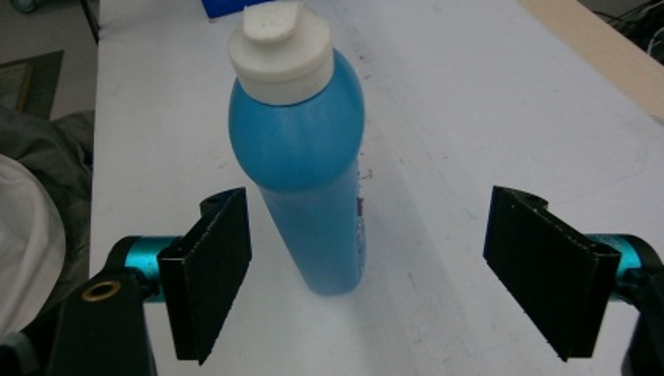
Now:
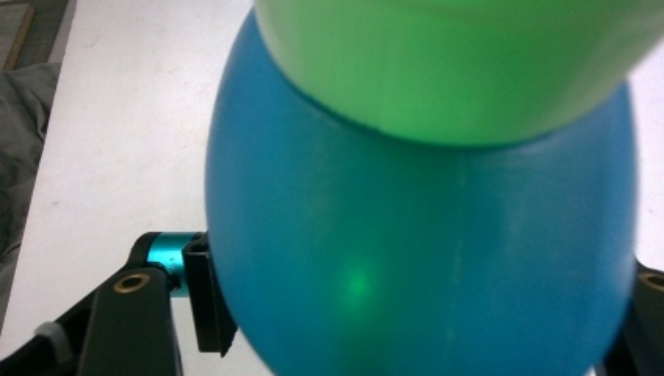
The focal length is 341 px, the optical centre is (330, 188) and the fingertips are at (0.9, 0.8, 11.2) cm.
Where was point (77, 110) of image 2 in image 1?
[113, 142]
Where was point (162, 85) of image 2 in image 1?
[173, 116]
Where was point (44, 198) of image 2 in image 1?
[101, 206]
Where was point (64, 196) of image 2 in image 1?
[115, 203]
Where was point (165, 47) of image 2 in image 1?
[172, 88]
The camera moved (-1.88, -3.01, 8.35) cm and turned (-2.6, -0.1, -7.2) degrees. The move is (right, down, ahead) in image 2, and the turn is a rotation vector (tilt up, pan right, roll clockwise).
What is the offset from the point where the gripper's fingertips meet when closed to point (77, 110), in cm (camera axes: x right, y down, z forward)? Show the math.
Match in image 1: (113, 142)
Lens distortion: small
Without the rotation = (113, 142) rotated by (2.6, 0.1, 7.2) degrees = (120, 99)
Parallax in x = 120 - 77 = 43 px
Pixels from centre = 120 - 330 = -210 px
Depth = (focal length * move right - pixels from centre * move ahead) / parallax = (341 * (-1.88) - (-210) * 8.35) / 43 = (-641.08 - (-1753.5)) / 43 = 1112.42 / 43 = 25.9 cm
Right of the camera: about -19.5 cm
Down from the camera: about -6.0 cm
From the fingertips = (right, down, depth) - fingertips = (-19.5, -6.0, 25.9) - (0.9, 0.8, 11.2) = (-20.4, -6.8, 14.7) cm
Would closing now pinch that exact spot? no
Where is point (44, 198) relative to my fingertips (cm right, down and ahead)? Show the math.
Match in image 1: (101, 206)
Lens distortion: small
Without the rotation = (101, 206) rotated by (2.6, 0.1, 7.2) degrees = (102, 162)
Parallax in x = 102 - 44 = 58 px
Pixels from centre = 102 - 330 = -228 px
Depth = (focal length * move right - pixels from centre * move ahead) / parallax = (341 * (-1.88) - (-228) * 8.35) / 58 = (-641.08 - (-1903.8)) / 58 = 1262.72 / 58 = 21.8 cm
Right of the camera: about -18.5 cm
Down from the camera: about 0.6 cm
From the fingertips = (right, down, depth) - fingertips = (-18.5, 0.6, 21.8) - (0.9, 0.8, 11.2) = (-19.4, -0.2, 10.6) cm
Would closing now pinch that exact spot? no
